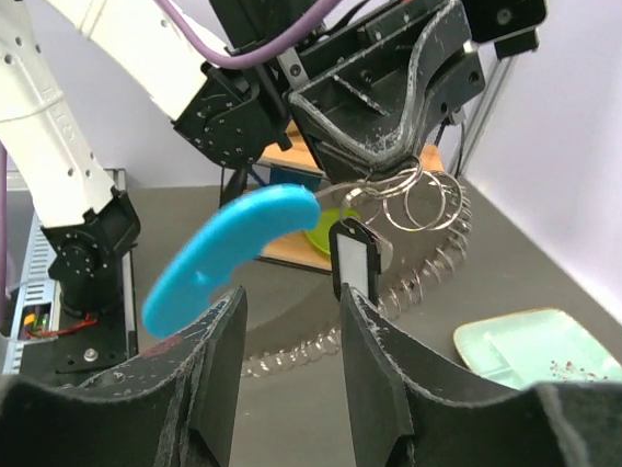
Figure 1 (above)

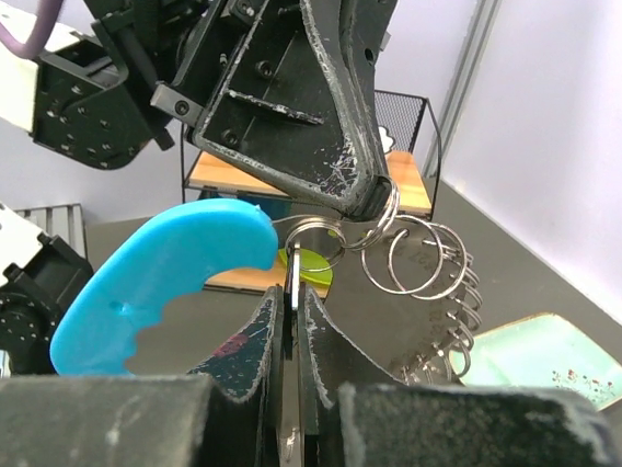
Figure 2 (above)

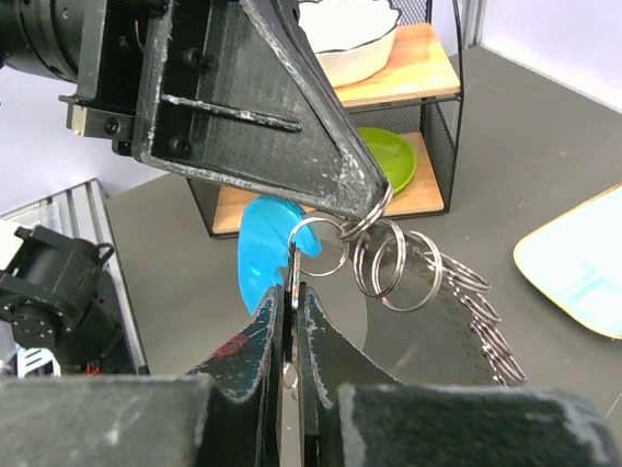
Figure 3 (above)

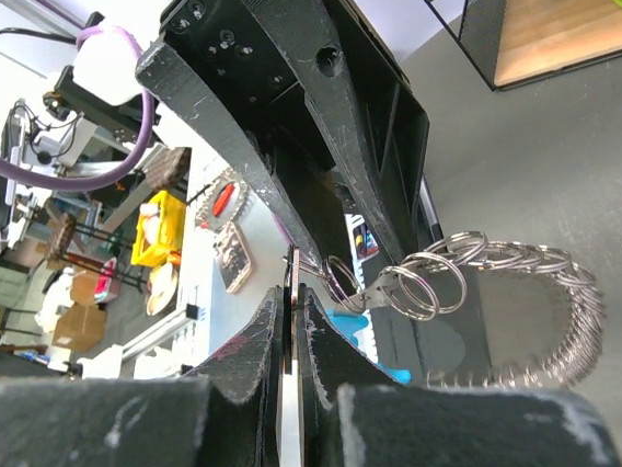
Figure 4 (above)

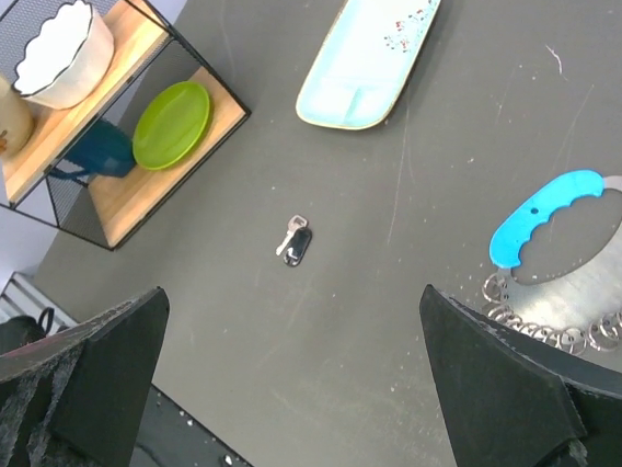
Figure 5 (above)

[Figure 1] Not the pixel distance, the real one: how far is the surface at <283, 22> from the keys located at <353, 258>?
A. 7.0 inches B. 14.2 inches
A
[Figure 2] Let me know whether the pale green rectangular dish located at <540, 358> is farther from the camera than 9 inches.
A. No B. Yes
B
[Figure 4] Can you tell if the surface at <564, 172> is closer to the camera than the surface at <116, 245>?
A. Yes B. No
A
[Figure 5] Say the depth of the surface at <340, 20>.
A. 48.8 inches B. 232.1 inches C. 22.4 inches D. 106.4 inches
C
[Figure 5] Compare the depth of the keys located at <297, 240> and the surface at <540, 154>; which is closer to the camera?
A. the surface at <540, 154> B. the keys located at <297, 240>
A
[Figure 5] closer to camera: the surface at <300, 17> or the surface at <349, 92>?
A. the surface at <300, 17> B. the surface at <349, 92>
B
